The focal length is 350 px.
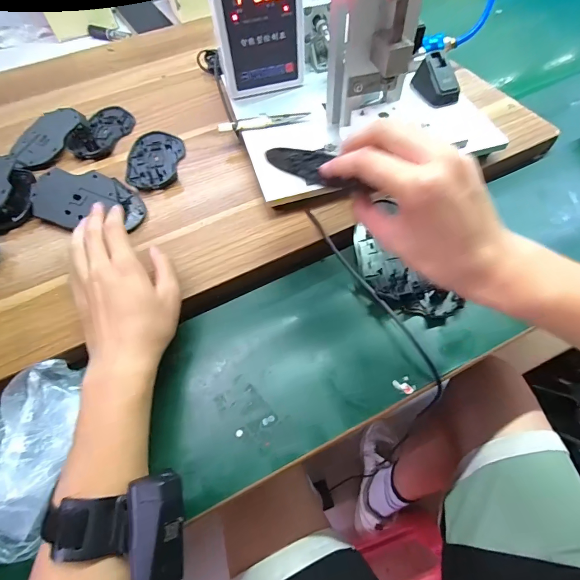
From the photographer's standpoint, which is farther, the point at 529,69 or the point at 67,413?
the point at 529,69

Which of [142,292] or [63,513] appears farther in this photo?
[142,292]

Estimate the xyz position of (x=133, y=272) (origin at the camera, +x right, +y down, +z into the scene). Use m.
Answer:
(-0.144, -0.016, 0.324)

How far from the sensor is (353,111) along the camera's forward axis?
40.3cm

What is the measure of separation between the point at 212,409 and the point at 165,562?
0.119 meters

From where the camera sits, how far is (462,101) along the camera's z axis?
1.529ft

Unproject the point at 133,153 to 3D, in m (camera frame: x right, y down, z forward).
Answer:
(-0.216, -0.188, 0.483)

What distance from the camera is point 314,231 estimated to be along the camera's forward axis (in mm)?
399

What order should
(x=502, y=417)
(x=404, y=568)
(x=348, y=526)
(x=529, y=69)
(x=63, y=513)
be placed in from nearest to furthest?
(x=63, y=513)
(x=502, y=417)
(x=404, y=568)
(x=348, y=526)
(x=529, y=69)

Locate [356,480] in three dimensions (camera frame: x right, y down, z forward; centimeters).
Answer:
(17.7, 50.8, 93.7)

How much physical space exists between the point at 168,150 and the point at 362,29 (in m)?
0.282

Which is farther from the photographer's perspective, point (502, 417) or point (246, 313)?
point (502, 417)

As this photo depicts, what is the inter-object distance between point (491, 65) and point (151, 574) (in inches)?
75.56

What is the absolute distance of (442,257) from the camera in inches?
9.34

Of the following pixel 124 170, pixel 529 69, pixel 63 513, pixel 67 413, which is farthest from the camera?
pixel 529 69

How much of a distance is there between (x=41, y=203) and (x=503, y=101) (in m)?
0.631

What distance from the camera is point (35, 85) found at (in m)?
0.626

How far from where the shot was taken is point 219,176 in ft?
1.492

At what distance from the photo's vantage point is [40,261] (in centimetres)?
40.0

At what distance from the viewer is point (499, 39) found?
53.79 inches

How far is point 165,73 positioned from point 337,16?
14.28 inches

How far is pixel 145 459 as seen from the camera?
0.282m

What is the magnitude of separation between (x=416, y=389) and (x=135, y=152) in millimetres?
464
